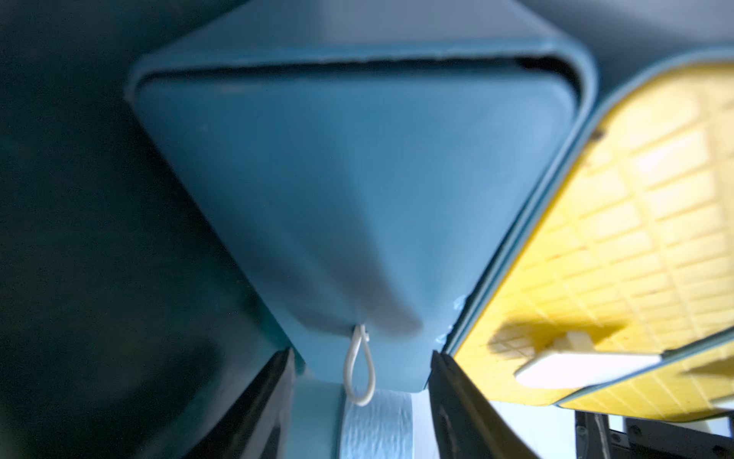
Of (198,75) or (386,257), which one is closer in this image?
(198,75)

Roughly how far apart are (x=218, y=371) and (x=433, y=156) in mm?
83

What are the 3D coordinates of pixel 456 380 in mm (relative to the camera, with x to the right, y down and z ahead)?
(28, 44, 77)

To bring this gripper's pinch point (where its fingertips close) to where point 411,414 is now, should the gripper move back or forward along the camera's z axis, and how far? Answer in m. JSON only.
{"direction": "forward", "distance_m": 0.203}

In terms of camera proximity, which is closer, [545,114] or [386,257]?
[545,114]

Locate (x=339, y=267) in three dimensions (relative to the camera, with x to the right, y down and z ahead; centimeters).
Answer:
(-0.6, 1.1, 6.8)

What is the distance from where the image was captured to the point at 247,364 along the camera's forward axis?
3.59 inches

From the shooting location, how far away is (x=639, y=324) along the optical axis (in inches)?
2.94

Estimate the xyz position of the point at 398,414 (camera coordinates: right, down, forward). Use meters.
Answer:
(0.040, 0.206, 0.295)

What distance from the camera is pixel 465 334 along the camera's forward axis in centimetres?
9.0

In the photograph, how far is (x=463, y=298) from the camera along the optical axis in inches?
2.86

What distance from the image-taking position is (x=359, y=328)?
93 mm

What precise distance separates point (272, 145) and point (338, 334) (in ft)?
0.262

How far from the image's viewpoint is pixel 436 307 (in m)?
0.078

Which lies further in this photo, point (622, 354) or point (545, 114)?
point (622, 354)

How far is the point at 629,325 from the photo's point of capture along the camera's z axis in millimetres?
75

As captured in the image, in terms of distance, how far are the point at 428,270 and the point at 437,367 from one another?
4.3 centimetres

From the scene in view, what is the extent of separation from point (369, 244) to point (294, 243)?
1.8cm

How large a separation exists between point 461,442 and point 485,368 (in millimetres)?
52

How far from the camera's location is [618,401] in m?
0.126

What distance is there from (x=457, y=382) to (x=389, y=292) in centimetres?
3.2

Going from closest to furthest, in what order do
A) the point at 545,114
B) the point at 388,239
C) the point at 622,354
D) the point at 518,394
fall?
the point at 545,114 → the point at 388,239 → the point at 622,354 → the point at 518,394

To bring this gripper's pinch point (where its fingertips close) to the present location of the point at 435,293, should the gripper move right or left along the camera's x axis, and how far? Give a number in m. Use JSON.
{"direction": "right", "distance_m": 0.020}

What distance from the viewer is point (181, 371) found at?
64mm

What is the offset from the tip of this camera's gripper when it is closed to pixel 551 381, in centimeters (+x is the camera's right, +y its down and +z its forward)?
(7.1, 0.6, 0.2)

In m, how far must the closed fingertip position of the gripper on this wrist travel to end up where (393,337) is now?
0.015

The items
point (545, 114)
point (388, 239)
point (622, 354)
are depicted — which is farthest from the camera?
point (622, 354)
